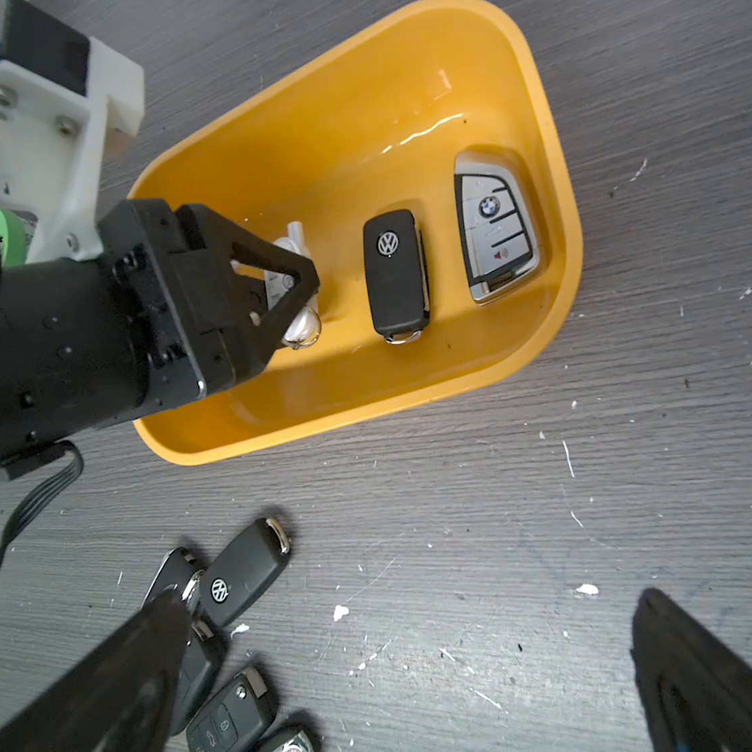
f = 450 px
which way to nudge the arm for the black flip key near column 391, row 236, left or right

left

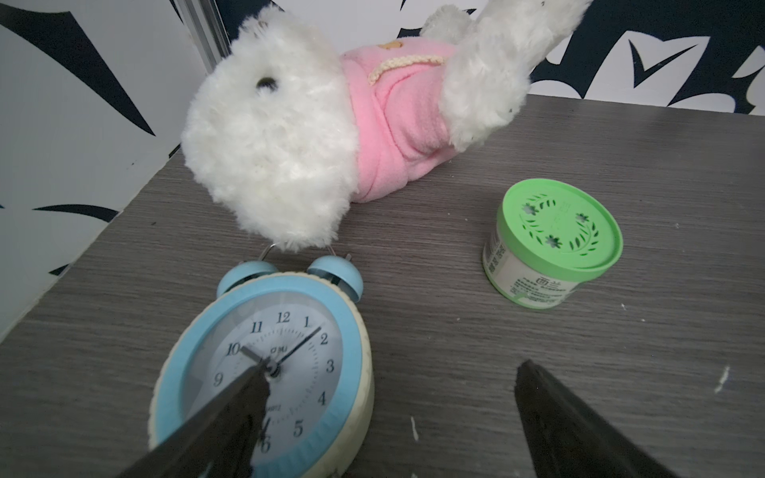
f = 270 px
which way to nudge the arm for the blue clock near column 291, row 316, left or right

left

